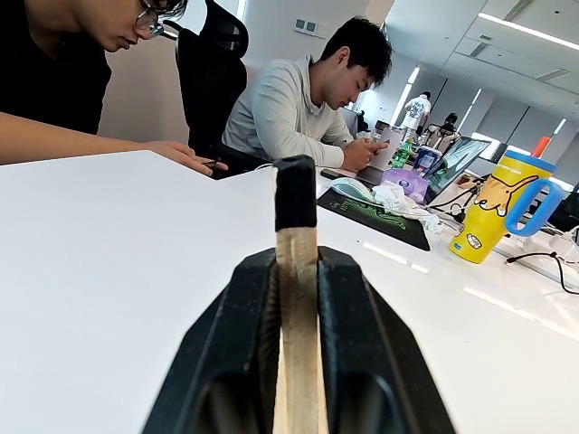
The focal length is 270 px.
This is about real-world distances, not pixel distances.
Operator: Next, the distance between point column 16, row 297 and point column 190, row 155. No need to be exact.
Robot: 49 cm
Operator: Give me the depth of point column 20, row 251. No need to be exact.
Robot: 21 cm
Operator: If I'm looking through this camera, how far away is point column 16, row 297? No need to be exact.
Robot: 18 cm
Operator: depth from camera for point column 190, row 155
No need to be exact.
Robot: 61 cm
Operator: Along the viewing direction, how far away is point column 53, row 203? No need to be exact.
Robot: 28 cm
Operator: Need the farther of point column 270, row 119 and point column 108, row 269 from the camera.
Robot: point column 270, row 119
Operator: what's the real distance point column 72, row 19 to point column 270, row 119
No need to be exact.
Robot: 48 cm
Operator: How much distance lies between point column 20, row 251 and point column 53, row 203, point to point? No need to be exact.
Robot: 8 cm
